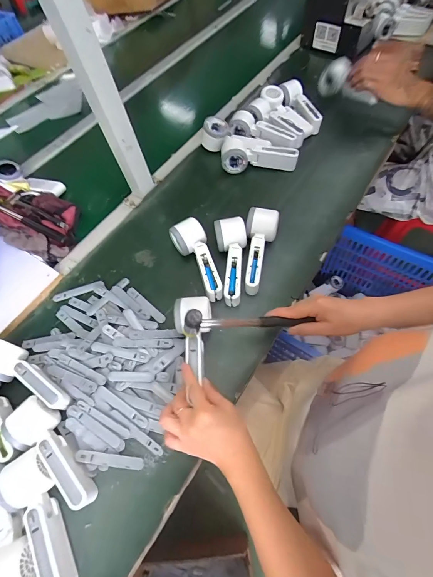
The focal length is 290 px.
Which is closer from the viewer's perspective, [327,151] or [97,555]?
[97,555]

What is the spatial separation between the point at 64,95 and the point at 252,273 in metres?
0.92

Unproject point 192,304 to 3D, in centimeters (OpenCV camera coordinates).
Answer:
(-4.0, 2.6, 47.0)

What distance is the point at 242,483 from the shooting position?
13.77 inches

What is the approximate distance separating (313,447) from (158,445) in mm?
228

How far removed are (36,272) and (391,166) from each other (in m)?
1.02

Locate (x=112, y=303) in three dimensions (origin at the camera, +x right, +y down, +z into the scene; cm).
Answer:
(-19.0, 2.8, 52.1)

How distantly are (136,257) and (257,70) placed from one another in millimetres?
2173

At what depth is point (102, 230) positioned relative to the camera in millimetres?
621

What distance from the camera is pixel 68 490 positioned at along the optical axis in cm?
36.8

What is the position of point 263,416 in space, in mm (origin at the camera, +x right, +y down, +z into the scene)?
(85, 233, 518)

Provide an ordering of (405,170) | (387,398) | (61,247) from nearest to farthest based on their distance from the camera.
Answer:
(387,398), (61,247), (405,170)

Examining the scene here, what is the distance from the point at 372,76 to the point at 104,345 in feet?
2.76

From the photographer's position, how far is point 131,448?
1.356 feet

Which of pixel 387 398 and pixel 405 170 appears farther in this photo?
pixel 405 170

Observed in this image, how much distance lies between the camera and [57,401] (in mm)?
423

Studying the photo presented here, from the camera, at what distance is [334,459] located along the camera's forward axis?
0.26 meters

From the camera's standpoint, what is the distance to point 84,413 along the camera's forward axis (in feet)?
1.40

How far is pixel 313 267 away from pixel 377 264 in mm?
675

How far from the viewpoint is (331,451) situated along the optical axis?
0.878ft

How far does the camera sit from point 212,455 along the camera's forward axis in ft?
1.17

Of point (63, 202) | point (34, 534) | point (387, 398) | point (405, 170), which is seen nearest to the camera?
point (387, 398)
